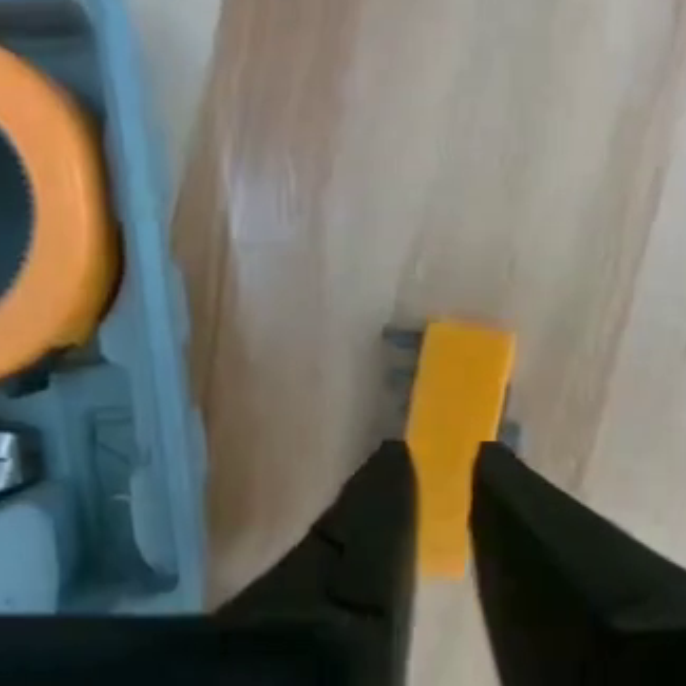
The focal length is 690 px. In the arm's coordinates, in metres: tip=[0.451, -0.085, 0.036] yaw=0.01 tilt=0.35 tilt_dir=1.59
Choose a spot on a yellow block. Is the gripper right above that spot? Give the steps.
Yellow block: pixel (465, 366)
Spot straight below the gripper: (448, 454)
Error right in the picture ≈ 0.002 m
Error up in the picture ≈ 0.018 m
Picture right, in the arm's axes = (cos(yaw), sin(yaw)) = (cos(0.01), sin(0.01)) = (1.000, 0.010)
Picture up, in the arm's axes = (-sin(yaw), cos(yaw)) = (-0.010, 1.000)
Move = error right × picture right + error up × picture up = 0.002 × (1.000, 0.010) + 0.018 × (-0.010, 1.000) = (0.002, 0.018) m
Goal = tip + move = (0.451, -0.085) + (0.002, 0.018) = (0.453, -0.067) m
Distance to move = √(0.002² + 0.018²) = 0.018 m
Lined up (within 0.02 m)? 0.018 < 0.02, so yes
